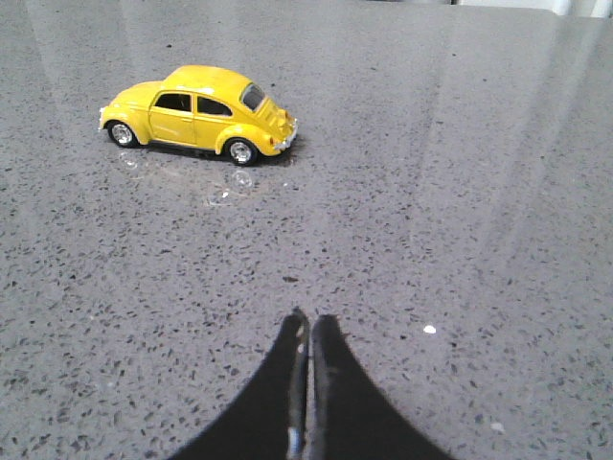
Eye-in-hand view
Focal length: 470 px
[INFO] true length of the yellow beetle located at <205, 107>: 10 cm.
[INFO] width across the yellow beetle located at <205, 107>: 5 cm.
